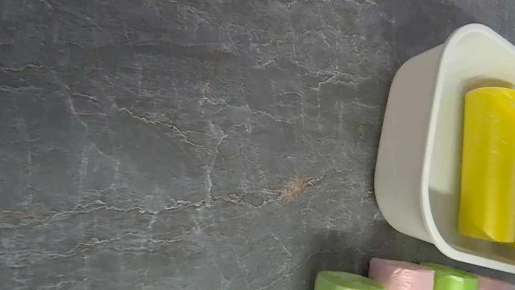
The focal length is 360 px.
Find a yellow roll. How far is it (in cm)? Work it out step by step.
Pixel: (495, 122)
Opposite edges: (487, 239), (497, 87)
Span in pixels = √((497 - 487)² + (239 - 87)²) = 152 px
True span ≈ 12.7 cm
Distance = focal length · true span / span in pixels = 360 · 12.7 / 152 = 30.1 cm
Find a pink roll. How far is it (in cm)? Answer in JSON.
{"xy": [406, 279], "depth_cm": 25.8}
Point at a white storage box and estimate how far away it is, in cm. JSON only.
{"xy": [417, 181], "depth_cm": 24.3}
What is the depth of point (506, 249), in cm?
34.0
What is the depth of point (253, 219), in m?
0.243
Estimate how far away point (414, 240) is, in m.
0.319
